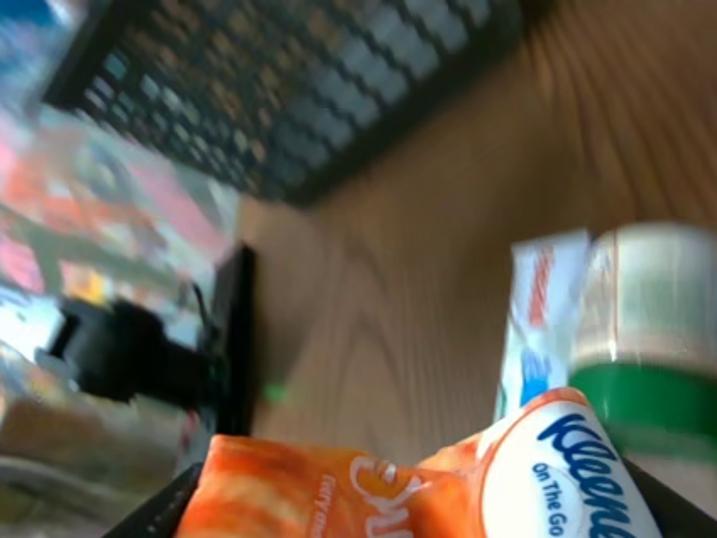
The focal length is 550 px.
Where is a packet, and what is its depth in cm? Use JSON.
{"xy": [320, 527], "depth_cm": 8.0}
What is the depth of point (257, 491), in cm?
8.2
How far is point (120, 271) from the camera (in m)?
1.23
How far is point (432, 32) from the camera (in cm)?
43.7
